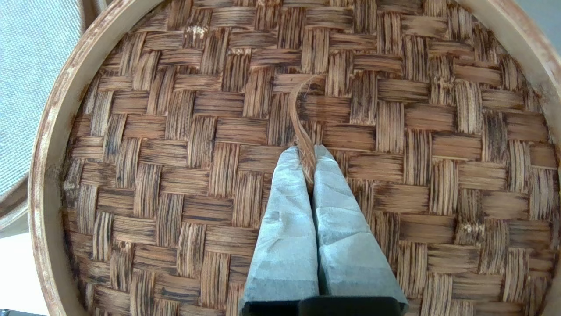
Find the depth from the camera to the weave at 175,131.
about 15.6 centimetres
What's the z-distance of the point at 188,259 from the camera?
about 14.8 centimetres
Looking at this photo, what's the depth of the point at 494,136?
about 13.9 centimetres
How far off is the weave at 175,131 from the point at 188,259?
about 6.9 centimetres
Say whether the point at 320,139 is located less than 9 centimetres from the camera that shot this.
no
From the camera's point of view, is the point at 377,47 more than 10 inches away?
no
